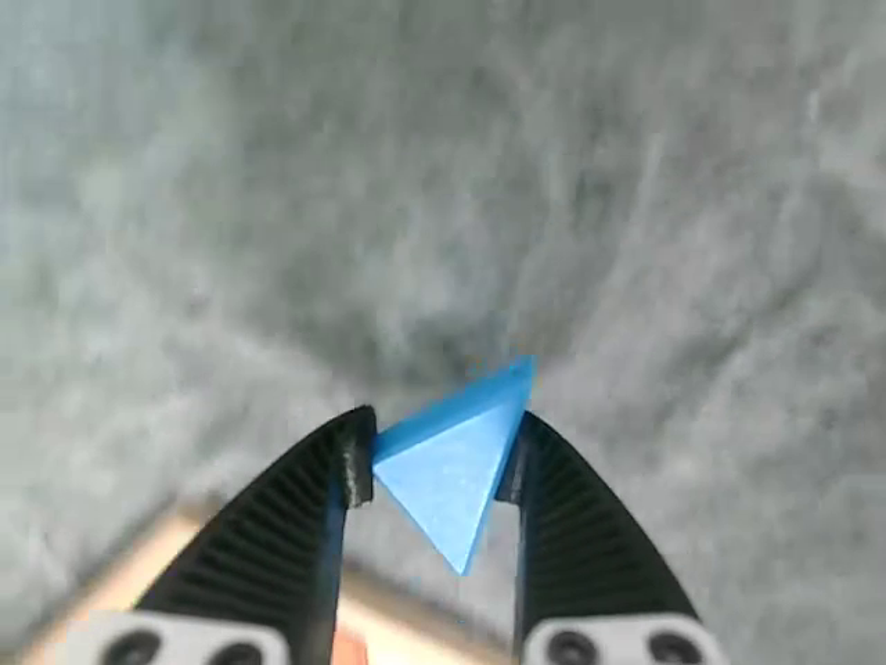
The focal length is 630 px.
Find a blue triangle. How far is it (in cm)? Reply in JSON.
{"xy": [451, 471], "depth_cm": 11.3}
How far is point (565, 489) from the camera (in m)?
0.102
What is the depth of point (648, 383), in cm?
13.7
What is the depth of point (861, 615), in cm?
18.7
